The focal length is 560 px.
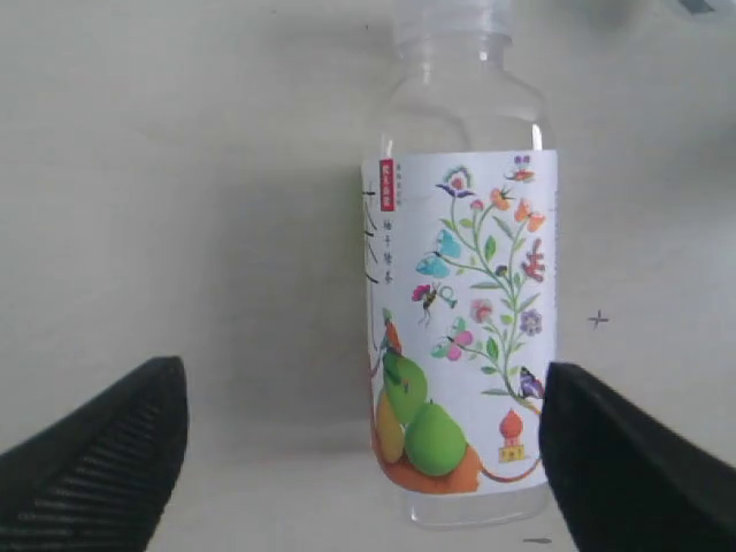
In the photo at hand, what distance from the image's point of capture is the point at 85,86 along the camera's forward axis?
211mm

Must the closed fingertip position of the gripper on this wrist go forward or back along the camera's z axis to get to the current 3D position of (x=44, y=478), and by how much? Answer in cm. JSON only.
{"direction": "back", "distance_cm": 4.8}

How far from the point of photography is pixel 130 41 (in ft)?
0.696

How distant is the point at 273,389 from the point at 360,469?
2.05 inches

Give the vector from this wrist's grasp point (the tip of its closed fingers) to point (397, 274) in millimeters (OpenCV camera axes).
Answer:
(8, -24, 59)

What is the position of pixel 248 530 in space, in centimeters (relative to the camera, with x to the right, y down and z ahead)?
(-4.8, 11.6, 23.7)

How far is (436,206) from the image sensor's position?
172mm

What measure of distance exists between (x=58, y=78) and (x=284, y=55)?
3.26 inches

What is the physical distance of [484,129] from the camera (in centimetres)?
19.8

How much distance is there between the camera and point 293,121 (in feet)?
0.736

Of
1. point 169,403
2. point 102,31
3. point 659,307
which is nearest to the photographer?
point 169,403

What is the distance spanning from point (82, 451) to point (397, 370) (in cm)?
11.5

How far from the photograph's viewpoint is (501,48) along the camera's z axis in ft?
0.776

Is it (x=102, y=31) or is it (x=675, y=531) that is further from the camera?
(x=102, y=31)

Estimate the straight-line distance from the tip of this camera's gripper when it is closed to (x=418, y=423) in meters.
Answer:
0.067

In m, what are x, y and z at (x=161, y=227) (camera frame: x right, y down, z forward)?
(-0.079, -0.009, 0.219)

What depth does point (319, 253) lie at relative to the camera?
0.231 m

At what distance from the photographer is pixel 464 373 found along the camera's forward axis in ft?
0.583

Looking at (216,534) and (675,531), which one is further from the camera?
(216,534)

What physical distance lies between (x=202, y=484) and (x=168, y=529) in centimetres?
2.2

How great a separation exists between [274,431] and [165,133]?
12.7 centimetres

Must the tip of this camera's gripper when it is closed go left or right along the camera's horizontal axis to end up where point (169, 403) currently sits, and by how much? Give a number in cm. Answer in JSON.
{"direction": "left", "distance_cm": 3.9}

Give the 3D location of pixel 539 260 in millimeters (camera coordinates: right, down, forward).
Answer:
(55, 3, 180)

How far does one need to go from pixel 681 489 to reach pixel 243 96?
194 millimetres

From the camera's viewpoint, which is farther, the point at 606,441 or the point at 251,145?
the point at 251,145

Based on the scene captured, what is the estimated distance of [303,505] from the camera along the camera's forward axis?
0.240 m

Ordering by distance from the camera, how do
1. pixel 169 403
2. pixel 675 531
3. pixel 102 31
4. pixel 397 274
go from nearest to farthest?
pixel 675 531 < pixel 169 403 < pixel 397 274 < pixel 102 31
